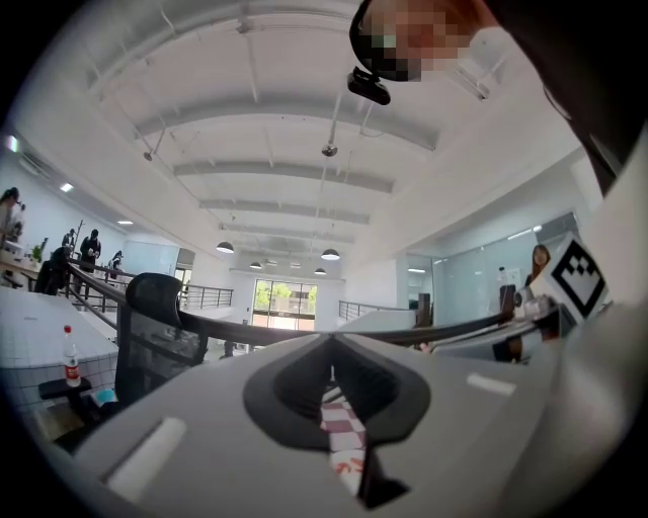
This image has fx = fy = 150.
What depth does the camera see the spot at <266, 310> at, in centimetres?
approximately 572 centimetres

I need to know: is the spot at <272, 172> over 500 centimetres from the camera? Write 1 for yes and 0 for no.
0

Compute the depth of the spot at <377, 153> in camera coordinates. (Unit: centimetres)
approximately 240 centimetres

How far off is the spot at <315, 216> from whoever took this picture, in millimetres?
approximately 4333 millimetres

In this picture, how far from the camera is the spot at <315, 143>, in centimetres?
approximately 233 centimetres

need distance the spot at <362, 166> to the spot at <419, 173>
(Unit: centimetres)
approximately 112 centimetres

